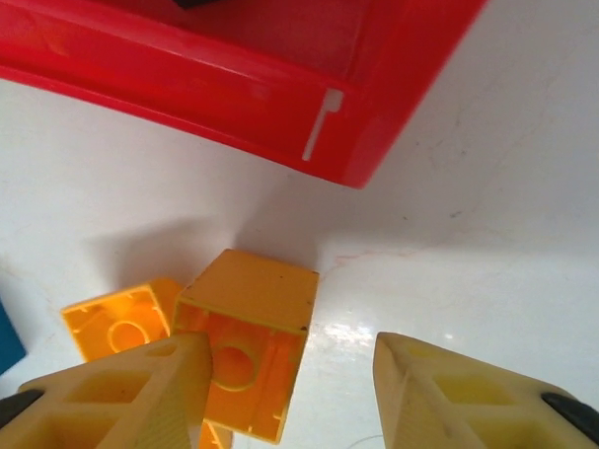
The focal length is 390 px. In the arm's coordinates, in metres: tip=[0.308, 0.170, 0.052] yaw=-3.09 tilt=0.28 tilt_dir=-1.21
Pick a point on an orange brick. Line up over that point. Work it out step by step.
Orange brick: pixel (249, 336)
Spot straight below the gripper: (291, 350)
Gap right in the picture ≈ -0.010 m
Gap up in the picture ≈ 0.004 m
Picture right, in the arm's axes = (cos(yaw), sin(yaw)) = (cos(-3.09), sin(-3.09)) = (-0.999, -0.052)
Picture up, in the arm's axes = (-sin(yaw), cos(yaw)) = (0.052, -0.999)
Move = gap right × picture right + gap up × picture up = -0.010 × (-0.999, -0.052) + 0.004 × (0.052, -0.999) = (0.010, -0.003) m
Goal = tip + move = (0.308, 0.170) + (0.010, -0.003) = (0.318, 0.167) m
Length of the move = √(0.010² + (-0.003)²) = 0.010 m
Lined up already (within 0.02 m)? 0.010 < 0.02, so yes
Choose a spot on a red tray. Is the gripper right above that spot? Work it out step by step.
Red tray: pixel (268, 84)
Spot straight below the gripper: (291, 350)
Gap right in the picture ≈ -0.004 m
Gap up in the picture ≈ 0.060 m
Picture right, in the arm's axes = (cos(yaw), sin(yaw)) = (cos(-3.09), sin(-3.09)) = (-0.999, -0.052)
Picture up, in the arm's axes = (-sin(yaw), cos(yaw)) = (0.052, -0.999)
Move = gap right × picture right + gap up × picture up = -0.004 × (-0.999, -0.052) + 0.060 × (0.052, -0.999) = (0.007, -0.060) m
Goal = tip + move = (0.308, 0.170) + (0.007, -0.060) = (0.315, 0.110) m
Length of the move = √(0.007² + (-0.060)²) = 0.060 m
Lined up (within 0.02 m)? 0.060 ≥ 0.02, so no
